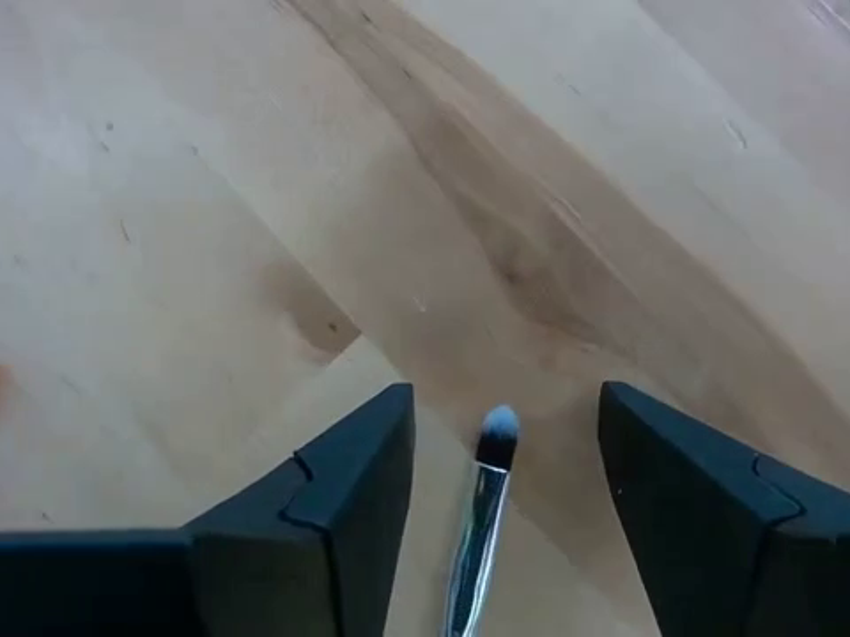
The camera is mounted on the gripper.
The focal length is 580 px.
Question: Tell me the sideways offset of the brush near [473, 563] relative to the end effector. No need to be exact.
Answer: left: 1 cm

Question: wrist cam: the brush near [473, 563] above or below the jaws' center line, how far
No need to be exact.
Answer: down: 2 cm

